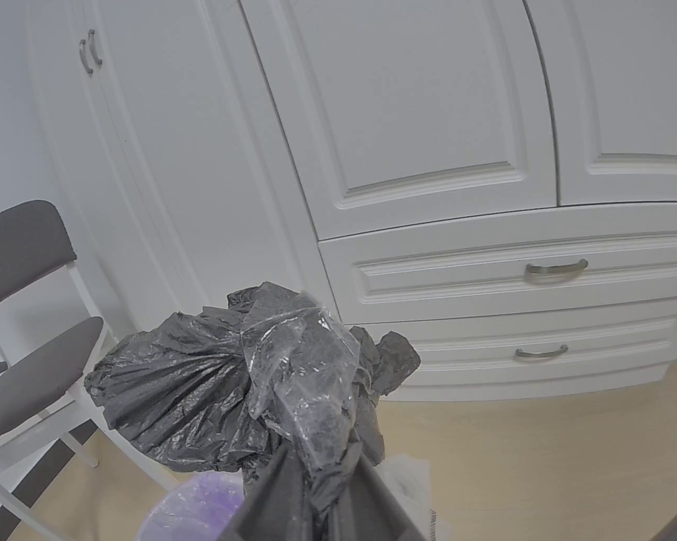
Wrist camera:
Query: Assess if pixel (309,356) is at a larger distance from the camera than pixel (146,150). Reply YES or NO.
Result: NO
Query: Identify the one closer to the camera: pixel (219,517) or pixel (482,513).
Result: pixel (219,517)
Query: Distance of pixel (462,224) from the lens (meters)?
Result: 0.405 m
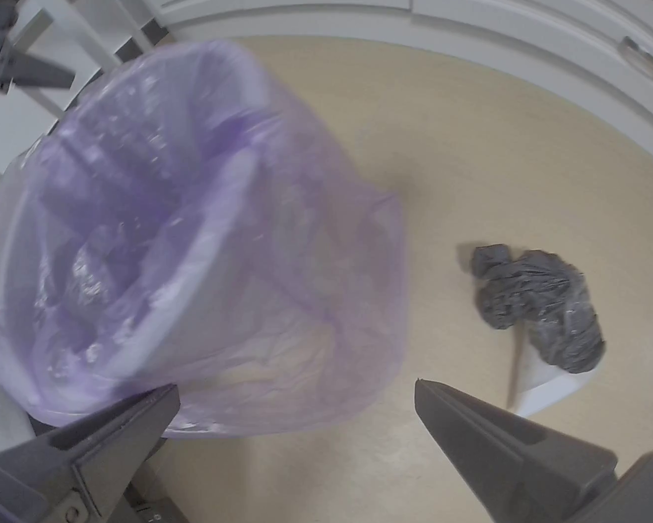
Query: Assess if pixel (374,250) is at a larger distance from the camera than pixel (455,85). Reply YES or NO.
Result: NO
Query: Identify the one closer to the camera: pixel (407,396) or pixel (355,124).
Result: pixel (407,396)
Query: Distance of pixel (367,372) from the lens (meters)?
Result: 0.265 m
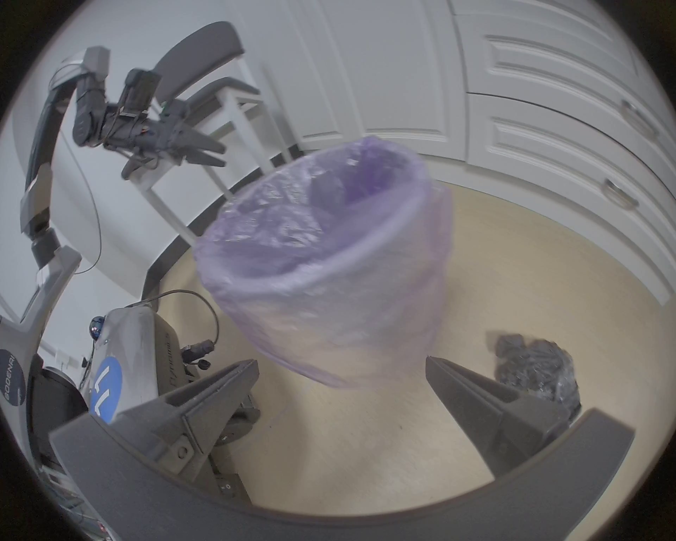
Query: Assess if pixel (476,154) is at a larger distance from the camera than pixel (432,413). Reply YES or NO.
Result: YES
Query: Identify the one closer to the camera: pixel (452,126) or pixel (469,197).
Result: pixel (452,126)
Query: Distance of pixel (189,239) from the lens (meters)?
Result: 0.472 m
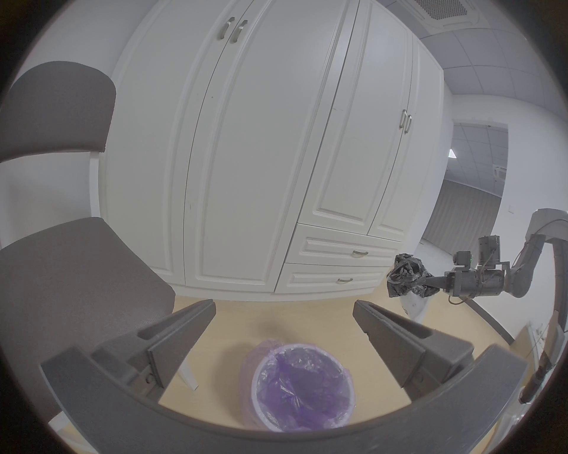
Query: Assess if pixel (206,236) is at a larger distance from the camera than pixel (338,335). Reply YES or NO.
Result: NO
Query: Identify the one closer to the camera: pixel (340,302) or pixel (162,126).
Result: pixel (162,126)
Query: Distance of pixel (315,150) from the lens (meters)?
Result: 0.490 m
